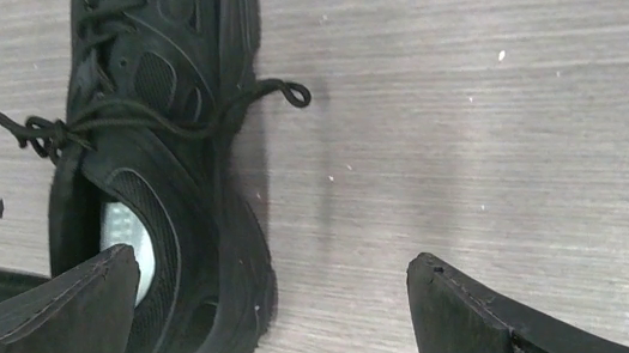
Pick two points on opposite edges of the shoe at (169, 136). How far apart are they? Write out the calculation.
Physical size ≈ 13.9 cm
Edges: (52, 187), (294, 83)
Size in the image = √((294 − 52)² + (187 − 83)²) = 263 px
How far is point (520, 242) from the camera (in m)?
0.248
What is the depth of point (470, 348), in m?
0.099
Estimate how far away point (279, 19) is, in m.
0.291
